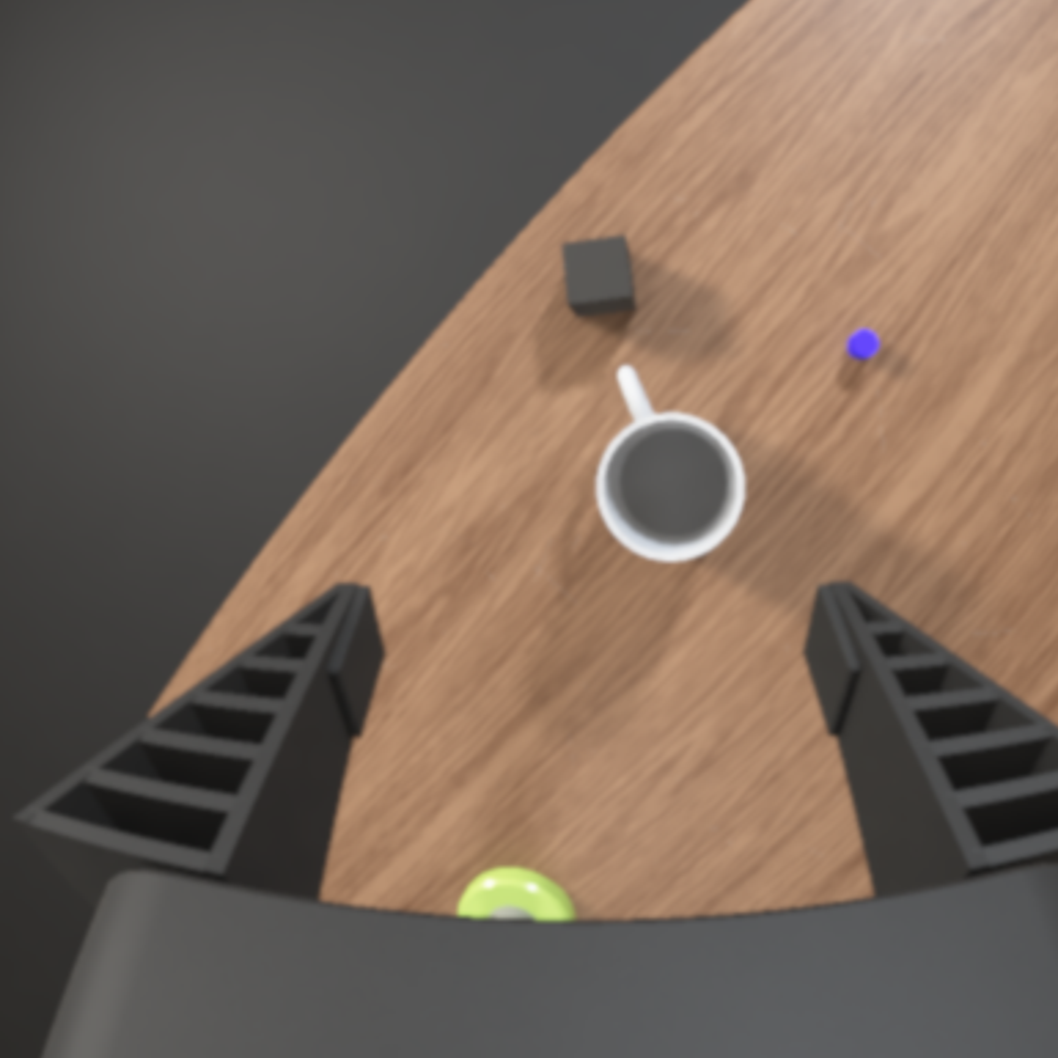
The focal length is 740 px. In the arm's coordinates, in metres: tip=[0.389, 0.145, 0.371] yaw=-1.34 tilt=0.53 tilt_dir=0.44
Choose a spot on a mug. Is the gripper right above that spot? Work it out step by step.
Mug: at (669, 482)
Where the gripper would land: (662, 505)
Error right in the picture ~ 0.005 m
Error up in the picture ~ 0.015 m
Picture right, in the arm's axes = (cos(yaw), sin(yaw)) = (cos(-1.34), sin(-1.34)) = (0.229, -0.973)
Picture up, in the arm's axes = (-sin(yaw), cos(yaw)) = (0.973, 0.229)
Move = error right * picture right + error up * picture up = 0.005 * (0.229, -0.973) + 0.015 * (0.973, 0.229) = (0.016, -0.001) m
New position = tip + move = (0.389, 0.145) + (0.016, -0.001) = (0.405, 0.144) m
Distance to move = sqrt(0.016**2 + (-0.001)**2) = 0.016 m
Lined up (within 0.02 m)? 0.016 < 0.02, so yes
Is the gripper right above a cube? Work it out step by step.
Cube: at (597, 276)
Where the gripper would land: (662, 505)
Error right in the picture ~ -0.038 m
Error up in the picture ~ 0.148 m
Picture right, in the arm's axes = (cos(yaw), sin(yaw)) = (cos(-1.34), sin(-1.34)) = (0.229, -0.973)
Picture up, in the arm's axes = (-sin(yaw), cos(yaw)) = (0.973, 0.229)
Move = error right * picture right + error up * picture up = -0.038 * (0.229, -0.973) + 0.148 * (0.973, 0.229) = (0.135, 0.071) m
New position = tip + move = (0.389, 0.145) + (0.135, 0.071) = (0.524, 0.216) m
Distance to move = sqrt(0.135**2 + 0.071**2) = 0.153 m
Lined up (within 0.02 m)? 0.153 >= 0.02, so no
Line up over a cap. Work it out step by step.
Cap: at (861, 344)
Where the gripper would land: (662, 505)
Error right in the picture ~ 0.134 m
Error up in the picture ~ 0.105 m
Picture right, in the arm's axes = (cos(yaw), sin(yaw)) = (cos(-1.34), sin(-1.34)) = (0.229, -0.973)
Picture up, in the arm's axes = (-sin(yaw), cos(yaw)) = (0.973, 0.229)
Move = error right * picture right + error up * picture up = 0.134 * (0.229, -0.973) + 0.105 * (0.973, 0.229) = (0.133, -0.106) m
New position = tip + move = (0.389, 0.145) + (0.133, -0.106) = (0.522, 0.039) m
Distance to move = sqrt(0.133**2 + (-0.106)**2) = 0.170 m
Lined up before moving (within 0.02 m)? 0.170 >= 0.02, so no
